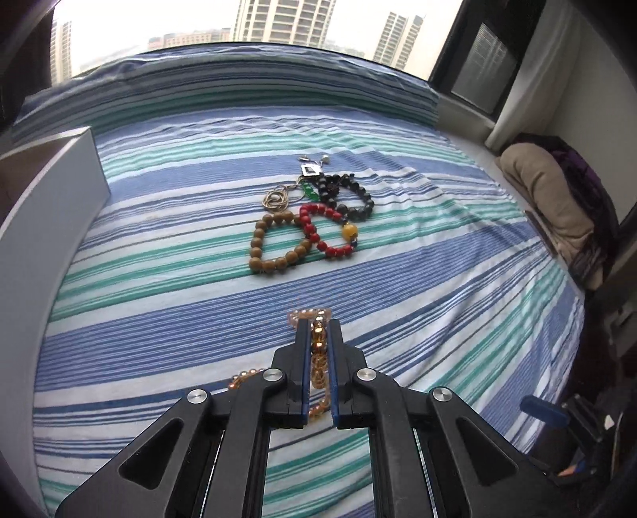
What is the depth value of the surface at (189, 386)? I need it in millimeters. Around 144 mm.
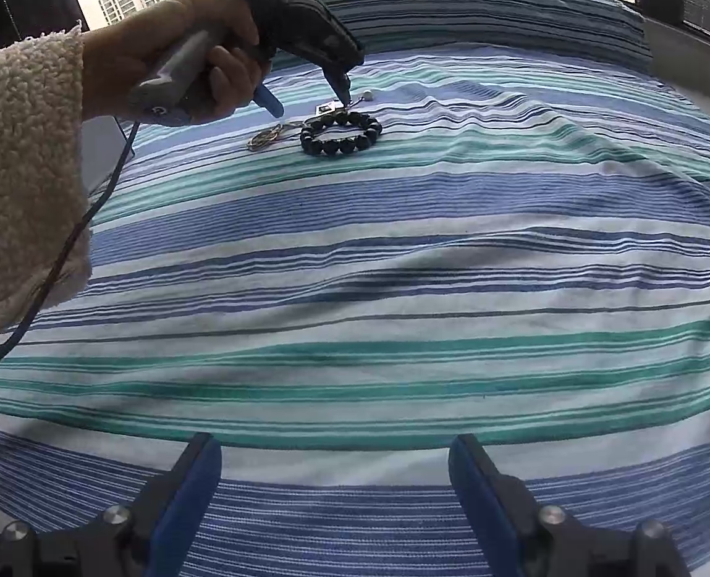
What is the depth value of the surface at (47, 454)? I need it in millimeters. Around 146 mm.
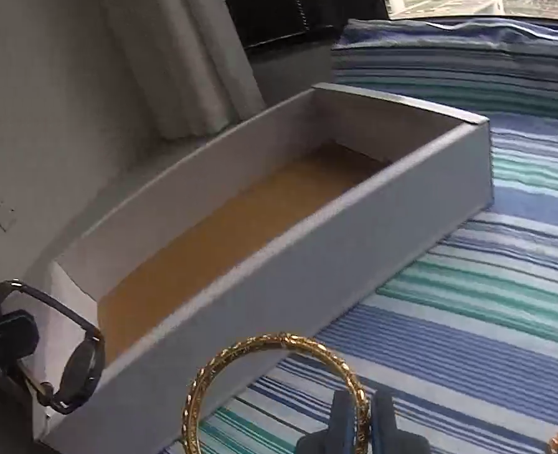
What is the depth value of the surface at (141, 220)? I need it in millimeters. Around 520 mm.
